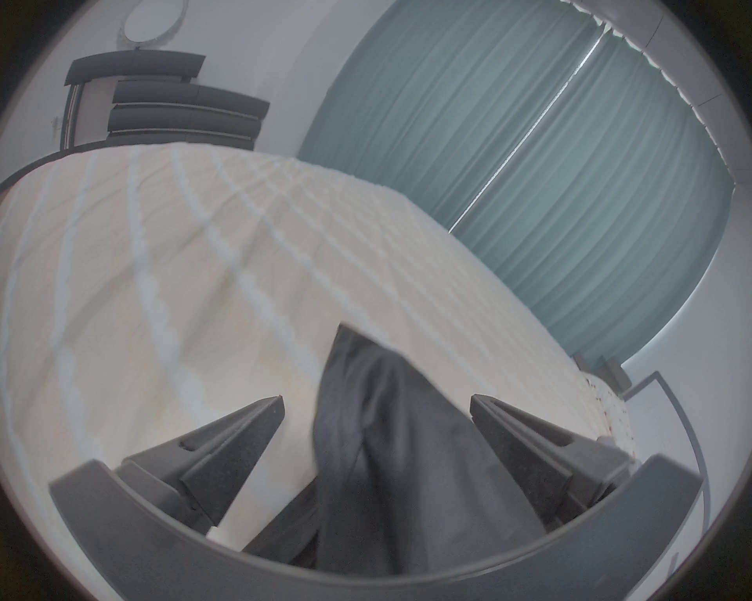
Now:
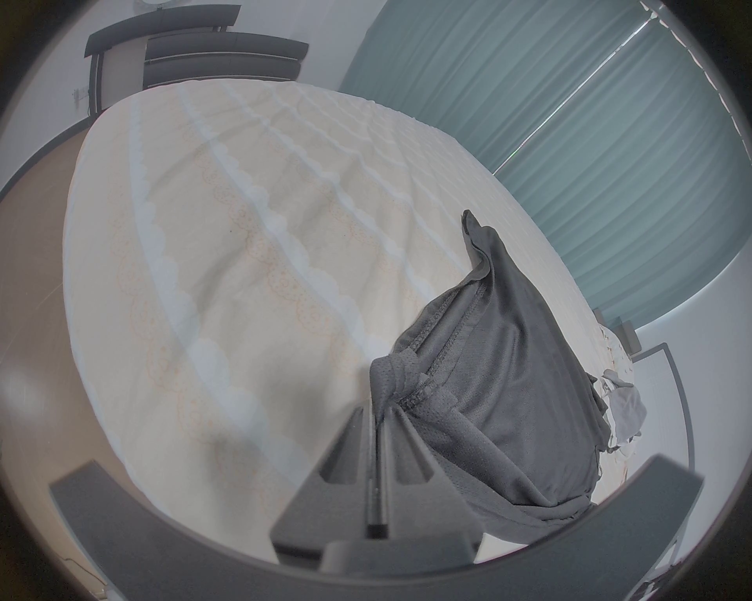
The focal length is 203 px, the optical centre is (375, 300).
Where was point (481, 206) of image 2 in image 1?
[407, 287]
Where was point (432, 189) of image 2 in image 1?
[286, 286]
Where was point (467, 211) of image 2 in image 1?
[342, 324]
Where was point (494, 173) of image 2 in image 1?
[453, 226]
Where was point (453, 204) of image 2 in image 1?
[326, 308]
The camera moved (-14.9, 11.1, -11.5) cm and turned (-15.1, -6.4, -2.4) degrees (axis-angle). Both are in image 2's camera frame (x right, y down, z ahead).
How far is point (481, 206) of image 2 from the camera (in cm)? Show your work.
Match in image 1: (407, 287)
Lens distortion: too large to triangulate
Depth by eye ≈ 38.8 cm
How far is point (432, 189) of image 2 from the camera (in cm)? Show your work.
Match in image 1: (286, 286)
Lens distortion: too large to triangulate
Depth by eye ≈ 28.7 cm
